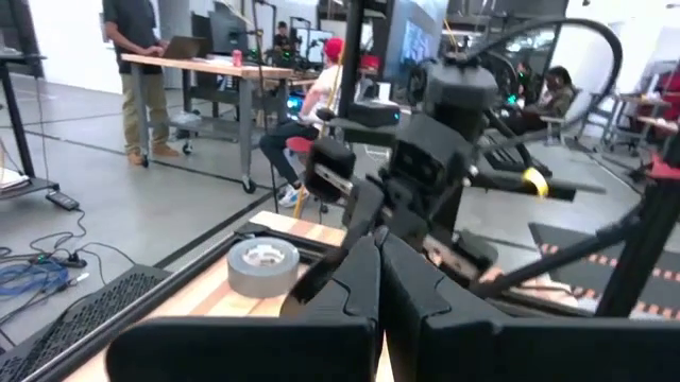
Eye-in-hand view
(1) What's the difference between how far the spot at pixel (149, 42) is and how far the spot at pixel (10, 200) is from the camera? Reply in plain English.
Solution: About 0.63 metres further away.
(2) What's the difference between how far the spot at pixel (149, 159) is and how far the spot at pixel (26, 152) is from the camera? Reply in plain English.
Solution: About 0.88 metres further away.
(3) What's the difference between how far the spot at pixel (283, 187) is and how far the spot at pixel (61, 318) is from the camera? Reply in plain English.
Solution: About 2.25 metres further away.
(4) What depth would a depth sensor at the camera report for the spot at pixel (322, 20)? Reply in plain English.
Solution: Its depth is about 5.16 metres.
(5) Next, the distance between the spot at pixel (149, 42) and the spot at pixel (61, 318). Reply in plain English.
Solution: That's roughly 2.86 metres.
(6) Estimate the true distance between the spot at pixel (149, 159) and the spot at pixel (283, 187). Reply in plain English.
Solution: Around 1.33 metres, point to point.
